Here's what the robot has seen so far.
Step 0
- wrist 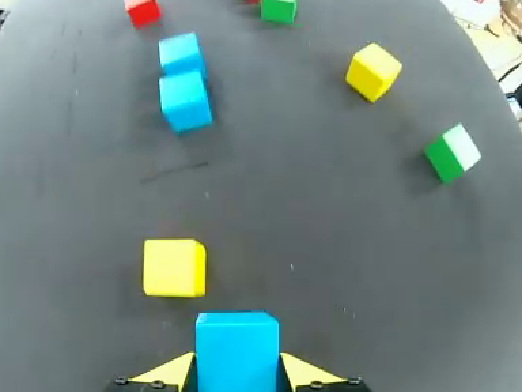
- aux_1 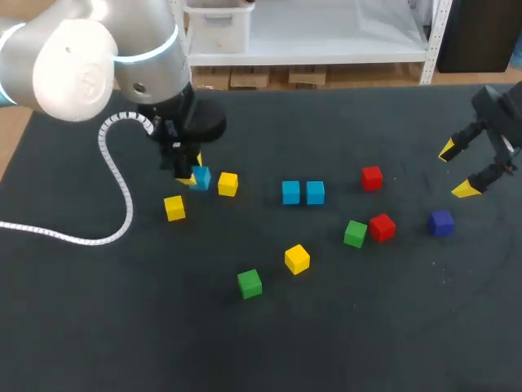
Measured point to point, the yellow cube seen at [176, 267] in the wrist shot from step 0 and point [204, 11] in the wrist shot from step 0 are 255 millimetres apart.
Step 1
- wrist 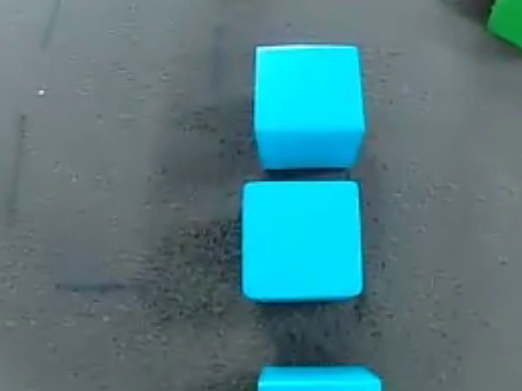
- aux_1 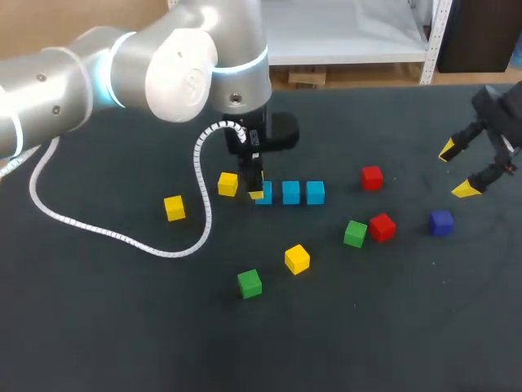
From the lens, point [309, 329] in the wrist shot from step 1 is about 128 millimetres away.
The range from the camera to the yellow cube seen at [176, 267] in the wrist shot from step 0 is 151 millimetres.
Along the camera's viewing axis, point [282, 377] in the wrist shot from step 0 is 87 millimetres out.
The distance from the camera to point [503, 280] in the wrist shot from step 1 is 127 millimetres.
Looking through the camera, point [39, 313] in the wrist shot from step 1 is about 136 millimetres away.
